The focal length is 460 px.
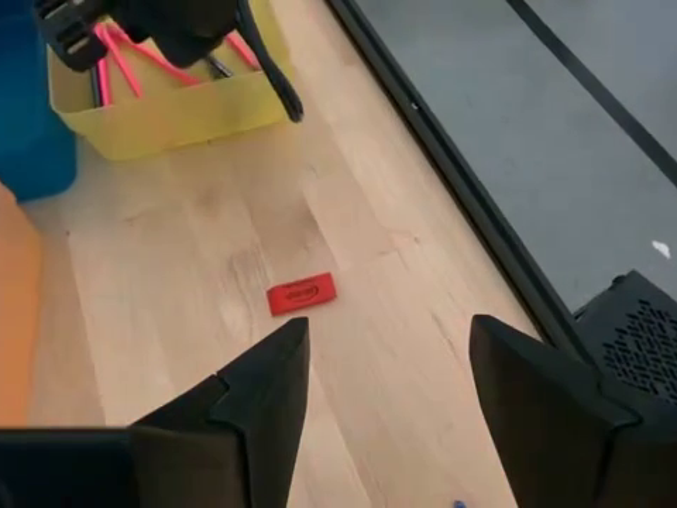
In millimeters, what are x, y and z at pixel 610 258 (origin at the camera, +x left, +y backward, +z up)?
(-791, -1308, -14)

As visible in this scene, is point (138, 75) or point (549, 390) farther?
point (138, 75)

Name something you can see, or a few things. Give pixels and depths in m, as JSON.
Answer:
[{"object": "red eraser", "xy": [301, 294], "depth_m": 0.341}]

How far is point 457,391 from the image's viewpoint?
1.020ft

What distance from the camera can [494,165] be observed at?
1.46 meters

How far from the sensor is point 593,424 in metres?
0.06

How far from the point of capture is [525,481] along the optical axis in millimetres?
79

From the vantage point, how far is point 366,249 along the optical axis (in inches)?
14.21

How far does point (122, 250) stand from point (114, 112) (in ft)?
0.35

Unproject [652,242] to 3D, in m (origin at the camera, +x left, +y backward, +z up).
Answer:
(-0.936, -1.335, 0.036)

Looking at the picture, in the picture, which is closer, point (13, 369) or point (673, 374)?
point (13, 369)

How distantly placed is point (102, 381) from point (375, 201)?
0.801ft

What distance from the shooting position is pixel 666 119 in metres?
1.57

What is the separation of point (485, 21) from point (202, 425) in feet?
6.78

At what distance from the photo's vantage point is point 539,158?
1479mm

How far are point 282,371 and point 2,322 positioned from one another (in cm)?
30.7

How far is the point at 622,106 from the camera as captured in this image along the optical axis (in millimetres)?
1593

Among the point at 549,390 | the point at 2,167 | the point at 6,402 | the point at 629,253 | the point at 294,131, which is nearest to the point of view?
the point at 549,390
